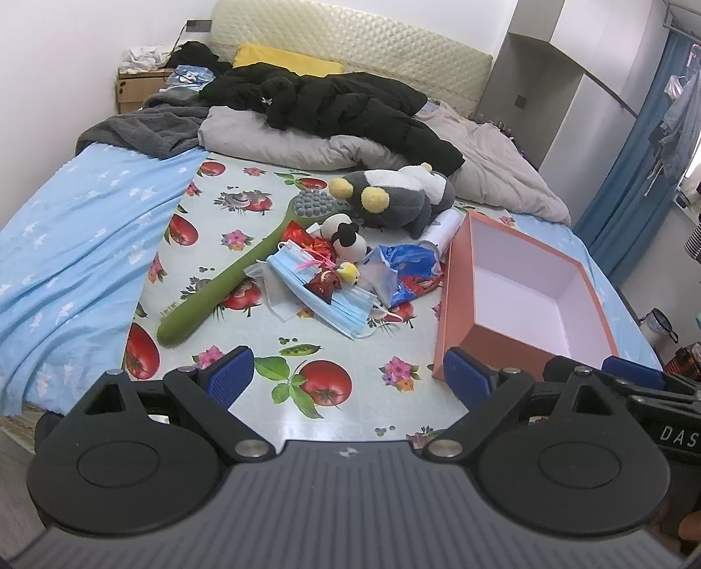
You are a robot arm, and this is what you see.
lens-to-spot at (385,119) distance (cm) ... 80
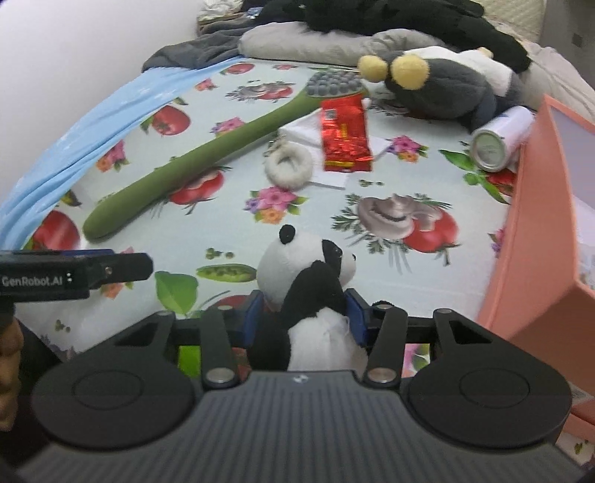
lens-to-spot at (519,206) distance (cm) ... 21
